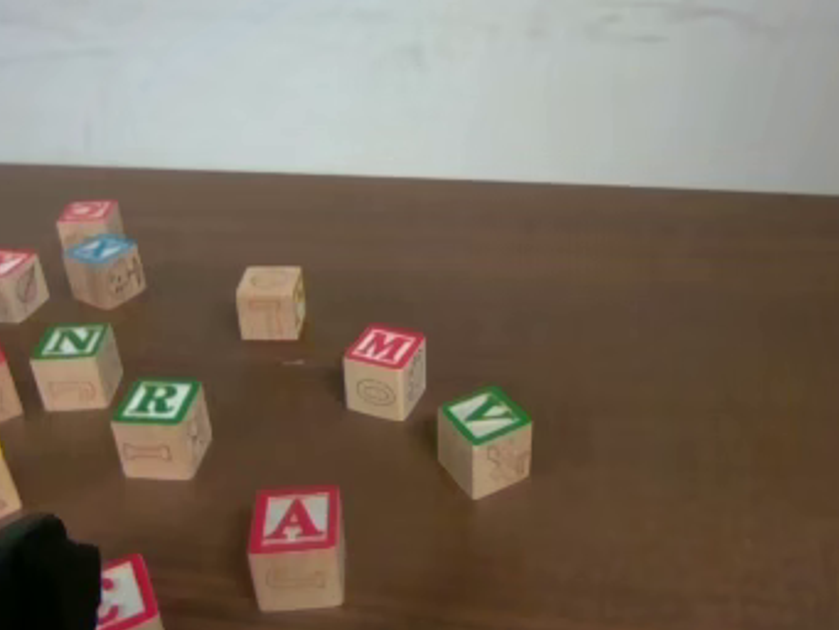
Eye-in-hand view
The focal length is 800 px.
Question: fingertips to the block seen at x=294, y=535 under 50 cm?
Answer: Yes.

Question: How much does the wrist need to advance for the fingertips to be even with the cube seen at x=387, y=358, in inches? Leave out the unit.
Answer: 9.7

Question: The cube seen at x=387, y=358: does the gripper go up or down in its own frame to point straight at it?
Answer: down

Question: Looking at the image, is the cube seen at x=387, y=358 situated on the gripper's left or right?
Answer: left

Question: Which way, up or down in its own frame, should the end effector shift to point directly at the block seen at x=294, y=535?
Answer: down

